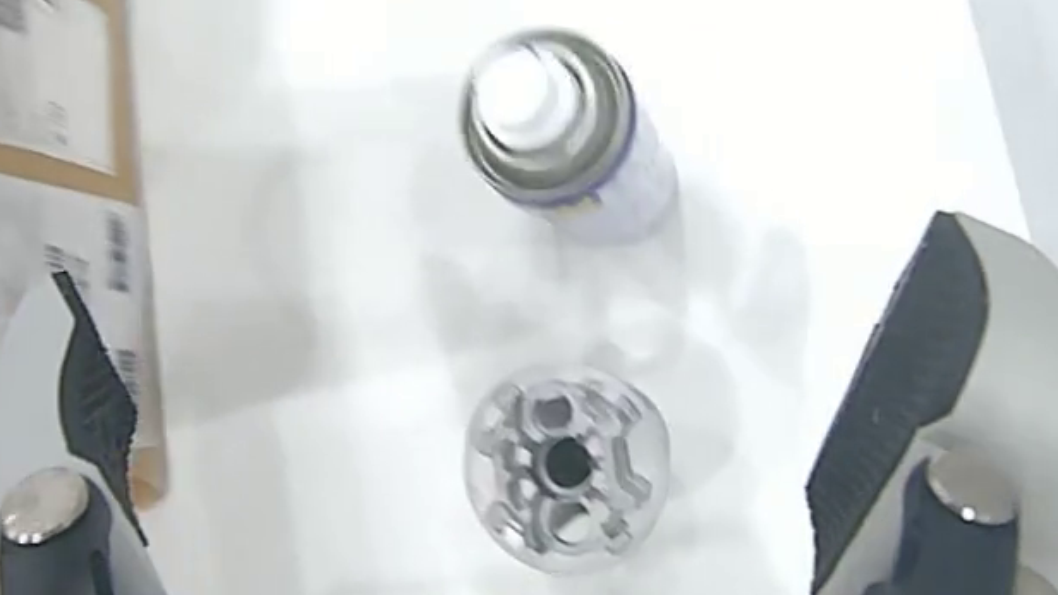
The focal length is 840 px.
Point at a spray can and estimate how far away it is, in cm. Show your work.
Pixel: (555, 129)
Endpoints: (489, 181), (638, 103)
Apparent size = √((638 − 489)² + (181 − 103)²) = 168 px
True size ≈ 4.1 cm
Distance = focal length × true size / apparent size = 840 × 4.1 / 168 = 20.5 cm
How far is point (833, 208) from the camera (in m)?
0.273
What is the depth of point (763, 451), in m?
0.269
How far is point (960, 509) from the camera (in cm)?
7.6
